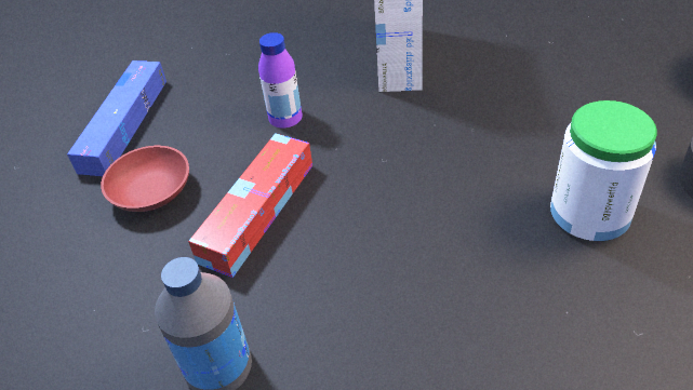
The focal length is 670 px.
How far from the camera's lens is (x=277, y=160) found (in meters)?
0.776

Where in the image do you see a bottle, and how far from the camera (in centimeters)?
(202, 328), 54.8 centimeters

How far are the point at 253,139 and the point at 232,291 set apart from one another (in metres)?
0.237

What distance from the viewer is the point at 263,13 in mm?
1078

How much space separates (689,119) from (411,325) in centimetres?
45.7

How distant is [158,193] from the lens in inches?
31.65

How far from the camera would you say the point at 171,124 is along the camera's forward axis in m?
0.899

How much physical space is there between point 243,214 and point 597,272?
37.2 centimetres

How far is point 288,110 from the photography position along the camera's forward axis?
0.857 meters

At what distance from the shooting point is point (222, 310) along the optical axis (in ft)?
1.830

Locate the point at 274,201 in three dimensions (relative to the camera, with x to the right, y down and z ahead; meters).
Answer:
(-0.082, 0.007, 0.753)

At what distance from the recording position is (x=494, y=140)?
2.724ft

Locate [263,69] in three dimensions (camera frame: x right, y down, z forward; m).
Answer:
(-0.103, -0.155, 0.817)

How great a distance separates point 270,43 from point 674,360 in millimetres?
541

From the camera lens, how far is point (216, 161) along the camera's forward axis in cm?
84.2
